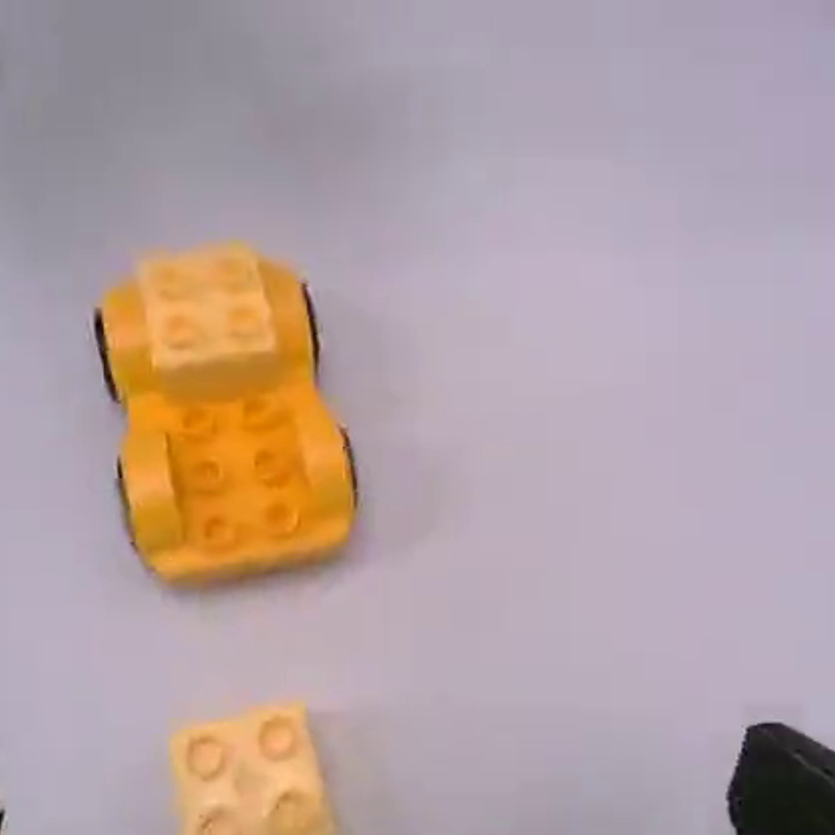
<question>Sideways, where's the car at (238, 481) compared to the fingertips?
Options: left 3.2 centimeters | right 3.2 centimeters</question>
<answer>left 3.2 centimeters</answer>
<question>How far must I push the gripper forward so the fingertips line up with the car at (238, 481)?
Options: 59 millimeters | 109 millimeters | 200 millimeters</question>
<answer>109 millimeters</answer>
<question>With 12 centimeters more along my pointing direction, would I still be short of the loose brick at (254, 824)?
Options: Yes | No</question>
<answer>No</answer>
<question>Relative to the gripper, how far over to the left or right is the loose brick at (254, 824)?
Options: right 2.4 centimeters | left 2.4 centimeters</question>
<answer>left 2.4 centimeters</answer>
